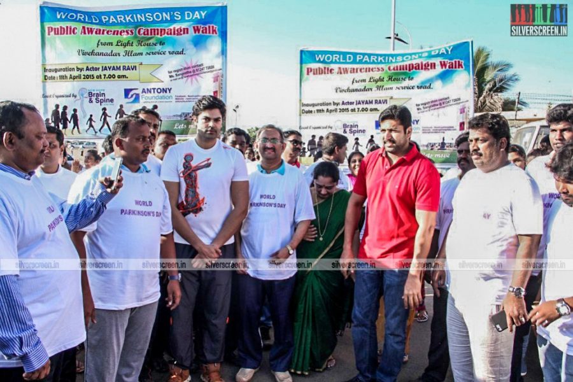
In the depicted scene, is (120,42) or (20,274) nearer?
(20,274)

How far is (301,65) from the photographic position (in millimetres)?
6230

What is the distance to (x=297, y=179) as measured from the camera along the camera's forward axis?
3549 mm

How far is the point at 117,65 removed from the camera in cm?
562

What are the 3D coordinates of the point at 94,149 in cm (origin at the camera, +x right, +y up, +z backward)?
(-282, 60, -623)

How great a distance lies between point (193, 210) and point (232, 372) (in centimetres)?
147

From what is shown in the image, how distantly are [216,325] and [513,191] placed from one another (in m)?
2.33

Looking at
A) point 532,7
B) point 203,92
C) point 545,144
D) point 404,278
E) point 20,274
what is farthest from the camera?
point 532,7

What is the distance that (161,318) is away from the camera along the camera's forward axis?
3652mm

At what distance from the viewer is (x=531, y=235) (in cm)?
226

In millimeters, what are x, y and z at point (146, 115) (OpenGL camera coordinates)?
(-1248, 671, -3764)

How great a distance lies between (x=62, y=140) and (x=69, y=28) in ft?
8.23

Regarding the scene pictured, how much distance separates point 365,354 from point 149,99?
426 centimetres

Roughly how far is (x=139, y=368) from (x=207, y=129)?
1741 mm

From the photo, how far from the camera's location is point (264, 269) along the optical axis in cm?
341

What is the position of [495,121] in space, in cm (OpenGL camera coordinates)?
(123, 41, -249)

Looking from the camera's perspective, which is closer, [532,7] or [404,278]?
[404,278]

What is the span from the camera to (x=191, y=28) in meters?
5.52

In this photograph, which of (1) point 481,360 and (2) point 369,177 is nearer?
(1) point 481,360

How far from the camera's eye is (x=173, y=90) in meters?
5.62

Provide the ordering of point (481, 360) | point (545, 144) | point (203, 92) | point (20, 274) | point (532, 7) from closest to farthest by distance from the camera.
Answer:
point (20, 274) < point (481, 360) < point (545, 144) < point (203, 92) < point (532, 7)

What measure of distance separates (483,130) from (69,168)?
14.8 feet

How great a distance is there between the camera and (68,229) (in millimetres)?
2164
